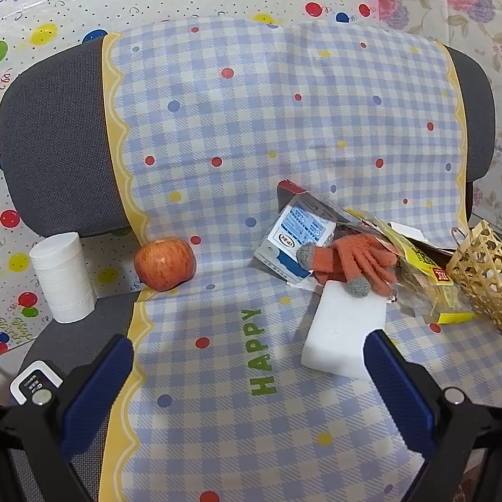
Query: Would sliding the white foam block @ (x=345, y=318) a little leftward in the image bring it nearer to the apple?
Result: yes
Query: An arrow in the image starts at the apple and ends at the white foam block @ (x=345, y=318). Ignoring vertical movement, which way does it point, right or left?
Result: right
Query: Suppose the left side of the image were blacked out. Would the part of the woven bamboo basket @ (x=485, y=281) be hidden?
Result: no
